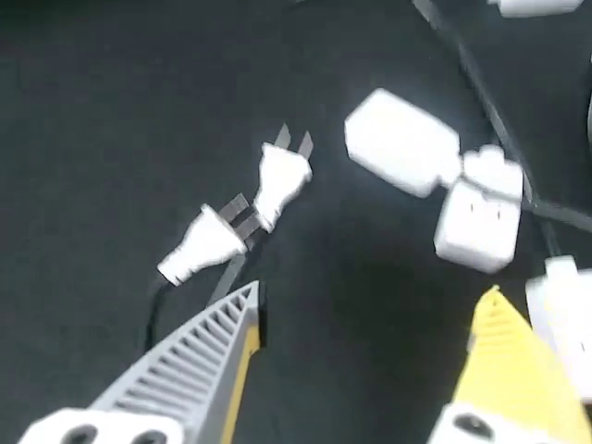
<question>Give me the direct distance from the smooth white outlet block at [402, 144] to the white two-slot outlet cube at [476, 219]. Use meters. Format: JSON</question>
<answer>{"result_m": 0.048}</answer>
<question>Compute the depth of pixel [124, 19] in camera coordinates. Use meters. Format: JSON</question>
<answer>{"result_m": 0.248}</answer>
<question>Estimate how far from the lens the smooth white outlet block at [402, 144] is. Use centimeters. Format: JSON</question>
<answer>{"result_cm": 20.1}</answer>
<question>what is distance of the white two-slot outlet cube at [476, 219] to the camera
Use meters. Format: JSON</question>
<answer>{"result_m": 0.189}</answer>
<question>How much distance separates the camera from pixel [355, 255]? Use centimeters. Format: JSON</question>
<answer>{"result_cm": 20.6}</answer>
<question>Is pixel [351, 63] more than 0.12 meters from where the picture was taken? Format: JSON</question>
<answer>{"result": true}</answer>
